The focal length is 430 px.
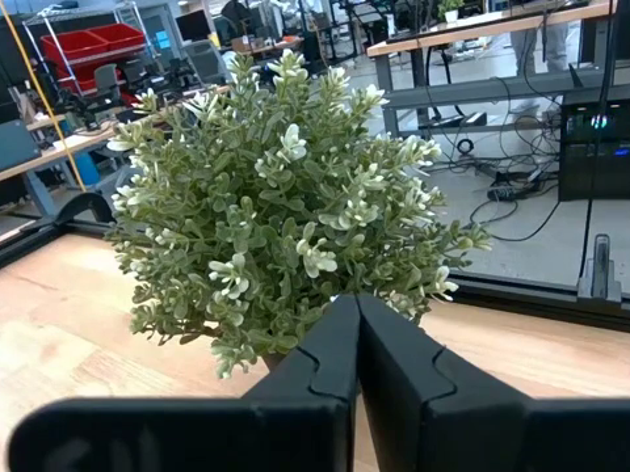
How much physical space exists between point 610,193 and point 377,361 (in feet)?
7.647

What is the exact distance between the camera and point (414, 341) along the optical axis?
0.076m

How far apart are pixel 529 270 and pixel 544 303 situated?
148.9 cm

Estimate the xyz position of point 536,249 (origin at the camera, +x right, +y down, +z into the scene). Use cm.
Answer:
(92.2, 5.7, 176.5)

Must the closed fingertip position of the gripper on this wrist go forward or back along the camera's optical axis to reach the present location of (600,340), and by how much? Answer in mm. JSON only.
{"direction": "forward", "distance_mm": 182}

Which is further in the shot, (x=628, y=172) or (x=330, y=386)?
(x=628, y=172)

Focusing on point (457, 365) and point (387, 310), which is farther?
point (387, 310)

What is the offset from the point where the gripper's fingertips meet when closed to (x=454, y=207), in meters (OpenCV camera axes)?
(0.716, -0.166, 2.100)

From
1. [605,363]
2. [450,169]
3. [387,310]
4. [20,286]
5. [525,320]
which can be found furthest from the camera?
[450,169]

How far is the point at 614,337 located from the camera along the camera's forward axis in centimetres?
29.0

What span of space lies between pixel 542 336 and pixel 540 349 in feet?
0.044

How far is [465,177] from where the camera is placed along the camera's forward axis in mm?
2520

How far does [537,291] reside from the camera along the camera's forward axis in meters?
0.327

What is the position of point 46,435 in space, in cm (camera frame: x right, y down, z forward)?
(-2.2, 1.6, 3.4)

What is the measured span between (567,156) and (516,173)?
1.246 ft

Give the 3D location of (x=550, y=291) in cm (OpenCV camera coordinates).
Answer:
(18.1, 4.3, 32.5)

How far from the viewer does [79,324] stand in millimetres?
444

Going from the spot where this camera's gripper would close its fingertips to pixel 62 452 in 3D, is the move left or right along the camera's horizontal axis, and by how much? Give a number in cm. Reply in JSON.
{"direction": "left", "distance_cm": 3.1}

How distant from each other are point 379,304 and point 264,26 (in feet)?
15.387

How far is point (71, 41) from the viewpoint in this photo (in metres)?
2.918

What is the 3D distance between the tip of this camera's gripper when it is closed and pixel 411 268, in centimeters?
7.9

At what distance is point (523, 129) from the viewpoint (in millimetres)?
2552

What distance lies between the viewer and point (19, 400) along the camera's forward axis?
35.6cm

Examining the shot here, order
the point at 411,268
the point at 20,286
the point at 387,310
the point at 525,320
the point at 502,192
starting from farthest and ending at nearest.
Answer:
1. the point at 502,192
2. the point at 20,286
3. the point at 525,320
4. the point at 411,268
5. the point at 387,310

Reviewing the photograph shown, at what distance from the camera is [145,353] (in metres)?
0.383

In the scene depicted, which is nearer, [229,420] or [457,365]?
[229,420]

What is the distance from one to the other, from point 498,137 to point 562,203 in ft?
3.096
